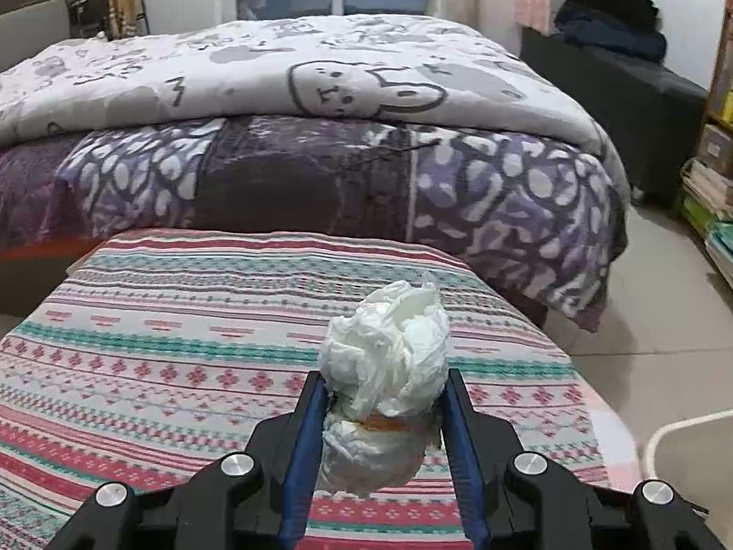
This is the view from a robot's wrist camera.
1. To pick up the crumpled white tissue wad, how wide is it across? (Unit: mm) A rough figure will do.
31 millimetres.
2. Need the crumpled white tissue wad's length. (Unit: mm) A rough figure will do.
56 millimetres.
